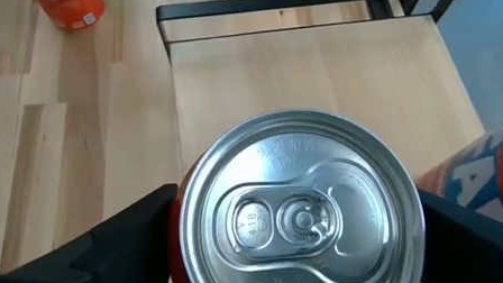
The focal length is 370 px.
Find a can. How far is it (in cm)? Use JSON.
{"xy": [298, 217], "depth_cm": 8.2}
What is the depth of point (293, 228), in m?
0.081
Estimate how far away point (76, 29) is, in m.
0.423
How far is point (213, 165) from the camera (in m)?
0.082
